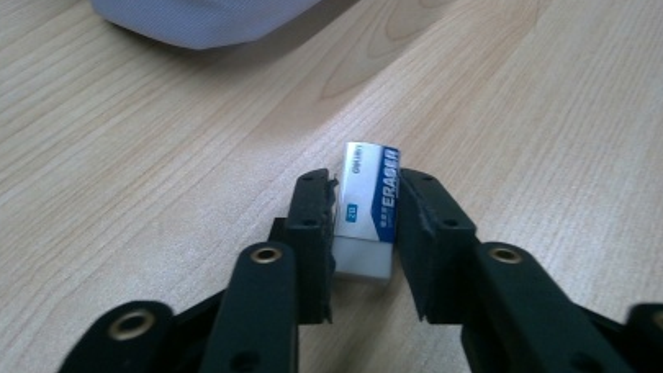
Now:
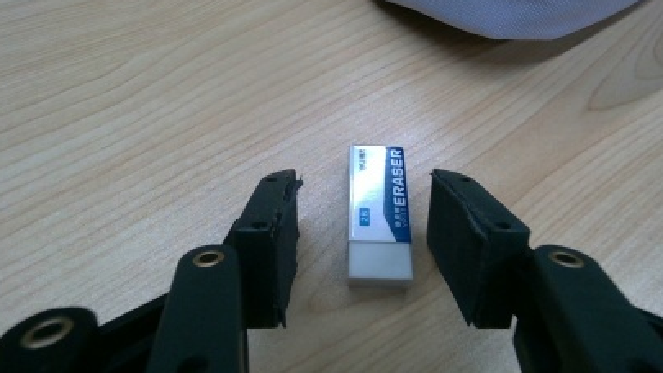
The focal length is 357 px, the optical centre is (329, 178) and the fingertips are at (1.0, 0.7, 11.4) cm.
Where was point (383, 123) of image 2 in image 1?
[109, 158]
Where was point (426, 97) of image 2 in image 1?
[157, 120]
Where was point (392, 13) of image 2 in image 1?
[126, 33]
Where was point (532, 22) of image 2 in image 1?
[222, 27]
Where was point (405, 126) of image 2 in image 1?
[132, 157]
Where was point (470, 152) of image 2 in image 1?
[199, 171]
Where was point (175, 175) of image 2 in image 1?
out of view
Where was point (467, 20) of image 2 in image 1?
[168, 34]
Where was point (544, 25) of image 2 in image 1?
[237, 28]
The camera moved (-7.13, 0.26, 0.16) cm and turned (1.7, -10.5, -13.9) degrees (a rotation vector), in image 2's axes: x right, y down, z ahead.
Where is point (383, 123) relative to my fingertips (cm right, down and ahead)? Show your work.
In image 1: (109, 158)
Lens distortion: small
Without the rotation = (109, 158) rotated by (-1.7, 10.5, 13.9) degrees = (200, 130)
Disparity in x = 200 - 383 = -183 px
Pixels from centre = 200 - 329 = -129 px
Depth = (focal length · move right - pixels from centre · move ahead) / disparity = (357 · (-7.13) - (-129) · 0.16) / (-183) = (-2545.41 - (-20.64)) / (-183) = -2524.77 / (-183) = 13.8 cm
Right of the camera = (x - centre x) · depth / focal length = (383 - 329) · 13.8 / 357 = 2.1 cm
Down from the camera = (y - centre y) · depth / focal length = (123 - 178) · 13.8 / 357 = -2.1 cm
Offset = (right, down, depth) - fingertips = (2.1, -2.1, 13.8) - (1.0, 0.7, 11.4) = (1.1, -2.8, 2.4) cm
Would the fingertips close on that exact spot? no
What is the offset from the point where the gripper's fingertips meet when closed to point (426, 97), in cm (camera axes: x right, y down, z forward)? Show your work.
In image 1: (157, 120)
Lens distortion: small
Without the rotation = (157, 120) rotated by (-1.7, 10.5, 13.9) degrees = (248, 105)
Disparity in x = 248 - 426 = -178 px
Pixels from centre = 248 - 329 = -81 px
Depth = (focal length · move right - pixels from centre · move ahead) / disparity = (357 · (-7.13) - (-81) · 0.16) / (-178) = (-2545.41 - (-12.96)) / (-178) = -2532.45 / (-178) = 14.2 cm
Right of the camera = (x - centre x) · depth / focal length = (426 - 329) · 14.2 / 357 = 3.9 cm
Down from the camera = (y - centre y) · depth / focal length = (97 - 178) · 14.2 / 357 = -3.2 cm
Offset = (right, down, depth) - fingertips = (3.9, -3.2, 14.2) - (1.0, 0.7, 11.4) = (2.9, -3.9, 2.8) cm
Would the fingertips close on that exact spot? no
